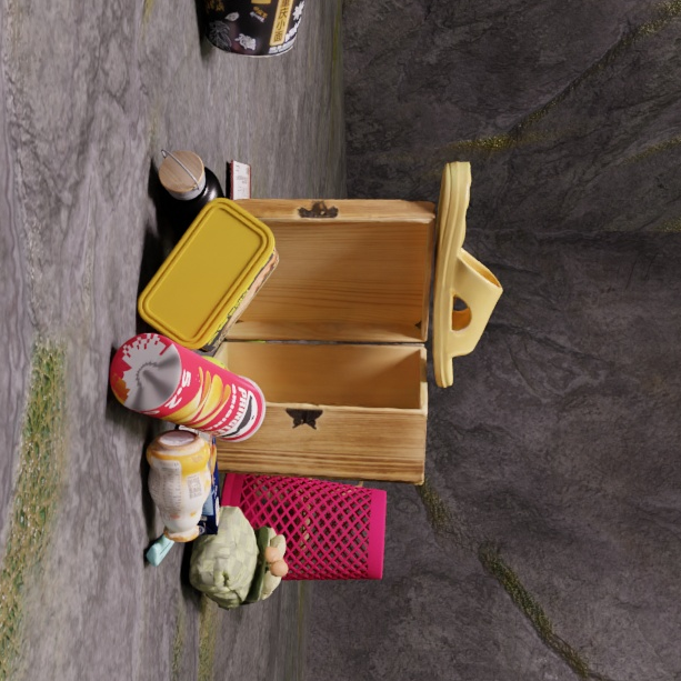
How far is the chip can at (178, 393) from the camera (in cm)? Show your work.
Edges: (110, 361), (265, 412)
Actual size parallel to the image plane ≈ 15.2 cm
Apparent size = √((265 − 110)² + (412 − 361)²) = 163 px
Focal length ≈ 1020 px
Depth = focal length × actual size / apparent size = 1020 × 15.2 / 163 = 95.1 cm
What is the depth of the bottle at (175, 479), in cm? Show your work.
Edges: (187, 430), (173, 540)
Actual size parallel to the image plane ≈ 11.1 cm
Apparent size = √((187 − 173)² + (540 − 430)²) = 111 px
Depth = focal length × actual size / apparent size = 1020 × 11.1 / 111 = 102.0 cm
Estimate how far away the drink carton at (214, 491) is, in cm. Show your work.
Edges: (189, 428), (213, 533)
Actual size parallel to the image plane ≈ 12.2 cm
Apparent size = √((213 − 189)² + (533 − 428)²) = 108 px
Depth = focal length × actual size / apparent size = 1020 × 12.2 / 108 = 115.2 cm
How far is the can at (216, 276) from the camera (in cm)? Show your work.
Edges: (253, 215), (165, 336)
Actual size parallel to the image plane ≈ 14.3 cm
Apparent size = √((253 − 165)² + (336 − 215)²) = 150 px
Depth = focal length × actual size / apparent size = 1020 × 14.3 / 150 = 97.2 cm
